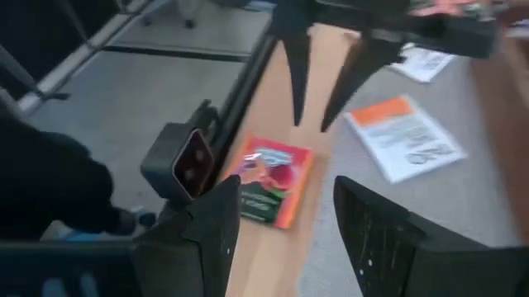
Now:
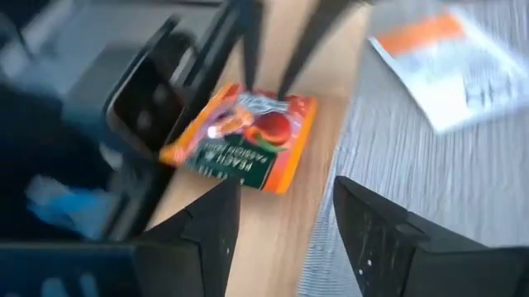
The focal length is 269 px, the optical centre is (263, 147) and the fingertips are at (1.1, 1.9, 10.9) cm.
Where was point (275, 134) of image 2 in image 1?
[283, 182]
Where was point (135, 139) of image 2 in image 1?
[183, 189]
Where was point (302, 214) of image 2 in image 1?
[301, 242]
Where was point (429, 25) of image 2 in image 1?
[387, 106]
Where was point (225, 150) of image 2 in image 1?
[248, 195]
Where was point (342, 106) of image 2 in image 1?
[325, 161]
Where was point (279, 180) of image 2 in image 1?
[286, 218]
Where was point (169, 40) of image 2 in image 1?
[205, 115]
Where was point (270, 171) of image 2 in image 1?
[279, 211]
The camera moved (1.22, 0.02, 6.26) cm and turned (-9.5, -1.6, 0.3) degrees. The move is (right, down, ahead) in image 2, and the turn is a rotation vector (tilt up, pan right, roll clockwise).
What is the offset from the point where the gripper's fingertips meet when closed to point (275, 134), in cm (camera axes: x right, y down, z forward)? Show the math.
Same point in image 1: (283, 182)
Lens distortion: small, but the parallax is too slight for a reliable depth
Depth by eye ≈ 15.2 cm
Right of the camera = (x - centre x) × depth / focal length = (275 - 263) × 15.2 / 269 = 0.7 cm
Down from the camera = (y - centre y) × depth / focal length = (134 - 147) × 15.2 / 269 = -0.7 cm
From the fingertips = (right, down, depth) - fingertips = (0.7, -0.7, 15.2) - (1.1, 1.9, 10.9) = (-0.4, -2.6, 4.3) cm
Between the fingers? no
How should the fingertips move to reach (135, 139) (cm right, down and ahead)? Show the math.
Same point in image 1: (183, 189)
Lens distortion: small
Without the rotation = (183, 189) rotated by (9.5, 1.6, -0.3) degrees = (192, 144)
Shift in x = 192 - 135 = 57 px
Pixels from centre = 192 - 263 = -71 px
Depth = (focal length × move right - pixels from centre × move ahead) / shift = (269 × 1.22 - (-71) × 6.26) / 57 = (328.18 - (-444.46)) / 57 = 772.64 / 57 = 13.6 cm
Right of the camera = (x - centre x) × depth / focal length = (135 - 263) × 13.6 / 269 = -6.5 cm
Down from the camera = (y - centre y) × depth / focal length = (139 - 147) × 13.6 / 269 = -0.4 cm
From the fingertips = (right, down, depth) - fingertips = (-6.5, -0.4, 13.6) - (1.1, 1.9, 10.9) = (-7.6, -2.3, 2.7) cm
Between the fingers? no
